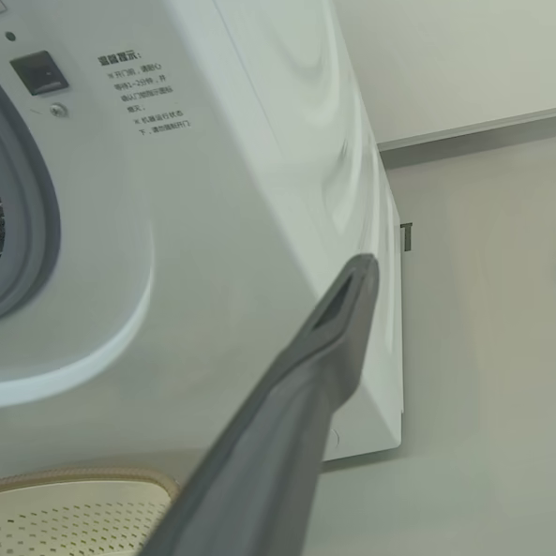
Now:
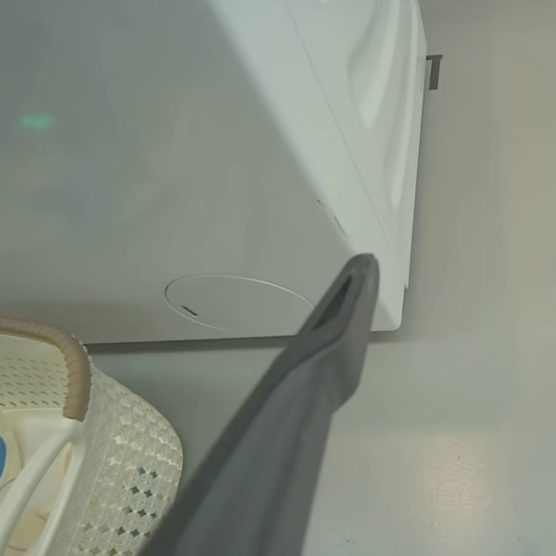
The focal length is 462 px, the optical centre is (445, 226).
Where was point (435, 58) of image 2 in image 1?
[407, 225]
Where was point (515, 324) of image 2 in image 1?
[489, 433]
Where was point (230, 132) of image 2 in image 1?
[298, 320]
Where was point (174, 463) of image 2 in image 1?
out of view
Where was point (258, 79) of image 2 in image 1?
[318, 291]
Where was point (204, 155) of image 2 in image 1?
[281, 334]
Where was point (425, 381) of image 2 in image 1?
[424, 488]
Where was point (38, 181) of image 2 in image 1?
[169, 361]
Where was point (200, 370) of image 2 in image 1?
hidden
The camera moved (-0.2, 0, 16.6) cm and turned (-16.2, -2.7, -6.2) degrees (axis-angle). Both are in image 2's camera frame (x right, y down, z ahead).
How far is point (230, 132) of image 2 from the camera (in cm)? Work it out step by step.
In image 1: (298, 320)
Lens distortion: small
With the camera's turn undone = (298, 320) rotated by (16.2, 2.7, 6.2) degrees = (321, 173)
Shift in x = 321 - 230 = 91 px
Pixels from centre = 321 - 445 = -124 px
Depth = (focal length * move right - pixels from centre * move ahead) / shift = (462 * (-0.2) - (-124) * 16.6) / 91 = (-92.4 - (-2058.4)) / 91 = 1966 / 91 = 21.6 cm
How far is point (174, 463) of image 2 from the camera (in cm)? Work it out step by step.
In image 1: out of view, so can't triangulate
Estimated depth ≈ 34.7 cm
